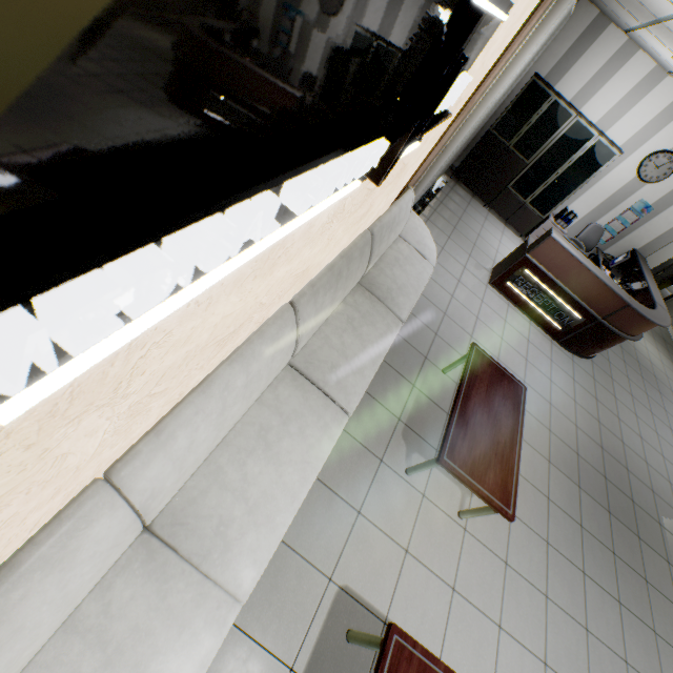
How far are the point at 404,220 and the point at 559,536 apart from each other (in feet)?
12.3

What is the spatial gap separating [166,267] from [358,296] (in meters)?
2.60

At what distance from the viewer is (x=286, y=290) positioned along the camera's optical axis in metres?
2.21

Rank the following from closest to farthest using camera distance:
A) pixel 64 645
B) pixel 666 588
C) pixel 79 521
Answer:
pixel 79 521, pixel 64 645, pixel 666 588

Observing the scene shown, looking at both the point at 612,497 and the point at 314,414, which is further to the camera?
the point at 612,497

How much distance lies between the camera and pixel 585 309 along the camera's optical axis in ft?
17.7

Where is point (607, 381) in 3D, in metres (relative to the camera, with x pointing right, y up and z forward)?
(4.90, -0.81, 6.09)

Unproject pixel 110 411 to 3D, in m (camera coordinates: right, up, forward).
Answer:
(-0.73, -0.24, 1.08)

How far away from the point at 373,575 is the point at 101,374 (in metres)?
2.50

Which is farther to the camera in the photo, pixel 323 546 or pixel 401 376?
pixel 401 376

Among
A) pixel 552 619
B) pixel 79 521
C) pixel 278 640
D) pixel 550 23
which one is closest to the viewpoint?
pixel 79 521

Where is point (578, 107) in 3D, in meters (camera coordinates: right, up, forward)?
(4.70, 4.43, 6.52)

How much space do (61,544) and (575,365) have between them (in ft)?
22.7

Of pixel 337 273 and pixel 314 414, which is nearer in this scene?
pixel 314 414

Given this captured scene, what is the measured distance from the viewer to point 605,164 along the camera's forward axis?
21.0 feet

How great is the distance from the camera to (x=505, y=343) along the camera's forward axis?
16.7 ft

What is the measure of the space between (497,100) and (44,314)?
20.0 ft

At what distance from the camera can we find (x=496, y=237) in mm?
7211

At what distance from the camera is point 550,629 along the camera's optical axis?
2.95 metres

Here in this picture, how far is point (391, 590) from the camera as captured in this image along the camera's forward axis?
98.4 inches

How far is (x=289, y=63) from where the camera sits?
0.52 m

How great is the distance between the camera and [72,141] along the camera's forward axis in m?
0.33

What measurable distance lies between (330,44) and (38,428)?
1003mm
